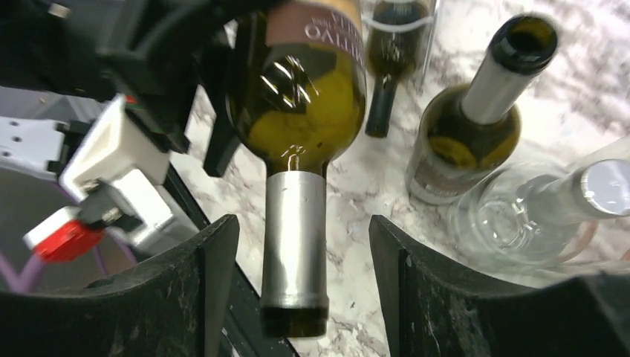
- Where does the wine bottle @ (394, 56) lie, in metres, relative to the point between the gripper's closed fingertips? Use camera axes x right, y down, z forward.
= (0.104, -0.176, 0.257)
